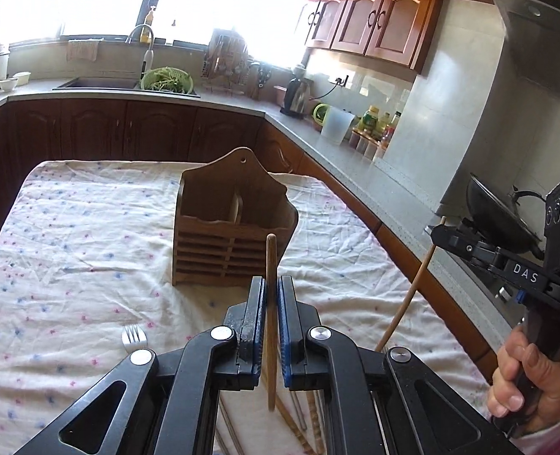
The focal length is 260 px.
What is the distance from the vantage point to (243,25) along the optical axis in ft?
4.94

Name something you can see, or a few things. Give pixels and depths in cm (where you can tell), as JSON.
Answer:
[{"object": "cloth-covered table", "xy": [70, 236], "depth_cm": 31.9}, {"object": "kettle", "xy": [298, 96], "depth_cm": 136.5}, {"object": "green colander", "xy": [167, 79], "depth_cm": 120.6}, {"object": "wok", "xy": [497, 215]}, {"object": "wooden utensil holder", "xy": [235, 223], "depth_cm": 29.9}, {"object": "wooden chopstick", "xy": [271, 320]}]

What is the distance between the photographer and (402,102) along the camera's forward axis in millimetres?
1154

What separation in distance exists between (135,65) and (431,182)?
1750 millimetres

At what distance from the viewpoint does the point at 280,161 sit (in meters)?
1.16

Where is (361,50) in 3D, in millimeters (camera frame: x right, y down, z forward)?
(409, -849, 1012)

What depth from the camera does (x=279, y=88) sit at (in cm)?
158.4

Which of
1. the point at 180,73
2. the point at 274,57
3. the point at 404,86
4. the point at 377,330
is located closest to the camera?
the point at 377,330

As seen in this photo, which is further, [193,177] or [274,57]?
[274,57]

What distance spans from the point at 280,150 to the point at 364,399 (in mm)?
1180

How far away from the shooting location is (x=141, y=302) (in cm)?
29.2

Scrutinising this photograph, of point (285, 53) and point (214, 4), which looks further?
point (285, 53)

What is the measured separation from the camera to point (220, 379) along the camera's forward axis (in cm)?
6.5

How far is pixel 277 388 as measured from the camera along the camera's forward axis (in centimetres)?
26.4

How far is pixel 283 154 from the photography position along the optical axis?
1138 mm

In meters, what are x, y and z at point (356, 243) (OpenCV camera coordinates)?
(0.176, 0.037, 0.582)

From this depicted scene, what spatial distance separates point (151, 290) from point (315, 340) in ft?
0.99

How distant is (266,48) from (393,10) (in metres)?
1.16
